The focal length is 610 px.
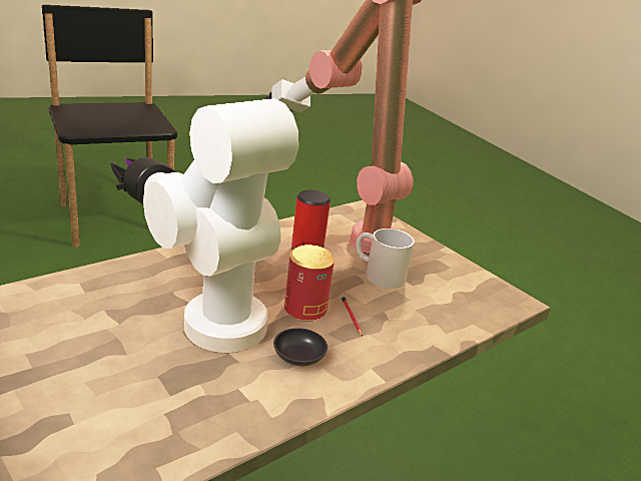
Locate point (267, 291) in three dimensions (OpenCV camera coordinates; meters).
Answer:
(-0.094, 0.091, 1.098)

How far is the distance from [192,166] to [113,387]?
1.055 ft

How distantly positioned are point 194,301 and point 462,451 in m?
1.088

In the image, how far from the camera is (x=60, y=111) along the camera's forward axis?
2.470 m

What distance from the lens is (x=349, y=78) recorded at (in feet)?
4.296

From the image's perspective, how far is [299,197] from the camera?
117.6cm

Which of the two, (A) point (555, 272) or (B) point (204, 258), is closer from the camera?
(B) point (204, 258)

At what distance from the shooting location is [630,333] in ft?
7.839

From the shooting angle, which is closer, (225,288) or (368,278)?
(225,288)

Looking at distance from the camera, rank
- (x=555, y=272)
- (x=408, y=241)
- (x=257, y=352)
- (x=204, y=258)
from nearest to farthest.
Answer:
(x=204, y=258)
(x=257, y=352)
(x=408, y=241)
(x=555, y=272)

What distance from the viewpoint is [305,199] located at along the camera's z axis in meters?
1.168

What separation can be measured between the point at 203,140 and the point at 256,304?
1.014 feet

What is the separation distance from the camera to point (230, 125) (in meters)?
0.758

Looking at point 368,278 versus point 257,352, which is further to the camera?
point 368,278

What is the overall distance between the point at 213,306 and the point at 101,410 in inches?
8.45

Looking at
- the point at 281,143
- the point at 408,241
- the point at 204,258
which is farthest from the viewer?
the point at 408,241

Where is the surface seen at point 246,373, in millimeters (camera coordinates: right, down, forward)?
(-108, 195, 899)

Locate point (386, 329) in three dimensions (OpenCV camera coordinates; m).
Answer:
(0.111, 0.150, 1.039)

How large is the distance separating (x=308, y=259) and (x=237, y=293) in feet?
0.460

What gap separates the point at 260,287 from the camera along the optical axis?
110.7 cm

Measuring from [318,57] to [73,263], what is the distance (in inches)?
58.69

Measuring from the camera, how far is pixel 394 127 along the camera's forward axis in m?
1.168

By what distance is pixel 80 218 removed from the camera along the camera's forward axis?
104.72 inches
